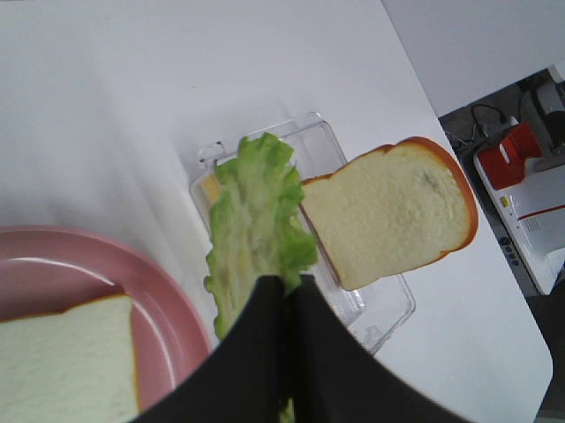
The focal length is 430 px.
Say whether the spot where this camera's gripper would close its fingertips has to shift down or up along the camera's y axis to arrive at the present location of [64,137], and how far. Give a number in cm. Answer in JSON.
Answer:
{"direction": "up", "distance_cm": 6.8}

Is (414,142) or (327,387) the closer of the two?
(327,387)

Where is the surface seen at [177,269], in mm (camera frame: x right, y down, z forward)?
(-75, 56, 316)

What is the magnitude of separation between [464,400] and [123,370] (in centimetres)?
38.5

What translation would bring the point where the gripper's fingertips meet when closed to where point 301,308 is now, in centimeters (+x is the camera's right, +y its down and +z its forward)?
(0.5, -0.6, -2.4)

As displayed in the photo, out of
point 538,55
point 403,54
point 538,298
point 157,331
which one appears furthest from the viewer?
point 538,298

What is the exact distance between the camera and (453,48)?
57.6 cm

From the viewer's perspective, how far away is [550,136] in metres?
3.007

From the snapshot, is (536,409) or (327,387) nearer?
(327,387)

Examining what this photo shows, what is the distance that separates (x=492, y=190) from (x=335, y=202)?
1593 mm

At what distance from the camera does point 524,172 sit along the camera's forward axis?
1.749 m

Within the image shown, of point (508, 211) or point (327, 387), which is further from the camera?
point (508, 211)

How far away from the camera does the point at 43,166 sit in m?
0.282

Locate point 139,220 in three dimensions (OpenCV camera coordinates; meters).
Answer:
(-0.100, 0.020, 0.309)

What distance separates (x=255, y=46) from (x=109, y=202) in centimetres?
22.4

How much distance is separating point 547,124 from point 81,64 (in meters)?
3.343

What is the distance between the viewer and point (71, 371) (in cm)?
23.0

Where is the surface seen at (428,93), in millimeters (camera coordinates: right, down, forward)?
(209, -139, 619)

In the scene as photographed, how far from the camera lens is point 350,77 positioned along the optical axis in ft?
1.706

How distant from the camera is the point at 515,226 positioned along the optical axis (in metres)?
1.766

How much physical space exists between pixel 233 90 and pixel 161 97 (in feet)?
0.245

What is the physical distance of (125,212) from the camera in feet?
1.001

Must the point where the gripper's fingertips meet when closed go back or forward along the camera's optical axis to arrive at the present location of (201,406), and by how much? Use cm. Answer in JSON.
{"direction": "back", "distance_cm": 5.9}

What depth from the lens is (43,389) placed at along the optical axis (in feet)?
0.725

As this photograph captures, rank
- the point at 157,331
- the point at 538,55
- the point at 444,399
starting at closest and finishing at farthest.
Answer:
the point at 157,331, the point at 444,399, the point at 538,55

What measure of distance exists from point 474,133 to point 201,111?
2.297m

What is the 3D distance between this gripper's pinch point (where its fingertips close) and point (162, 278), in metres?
0.170
